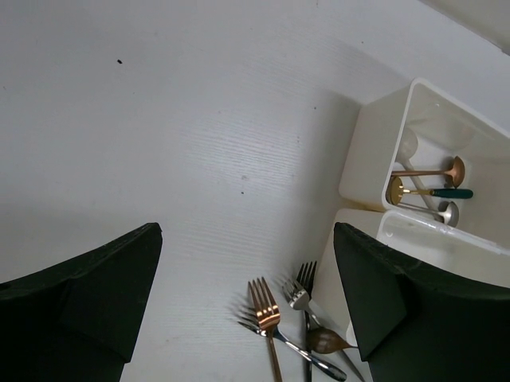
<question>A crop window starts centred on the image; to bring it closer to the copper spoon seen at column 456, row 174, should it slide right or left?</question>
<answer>right</answer>
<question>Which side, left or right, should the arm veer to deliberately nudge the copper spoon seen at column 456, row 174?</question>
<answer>right</answer>
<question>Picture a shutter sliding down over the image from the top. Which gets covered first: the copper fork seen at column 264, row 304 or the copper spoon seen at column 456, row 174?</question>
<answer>the copper spoon</answer>
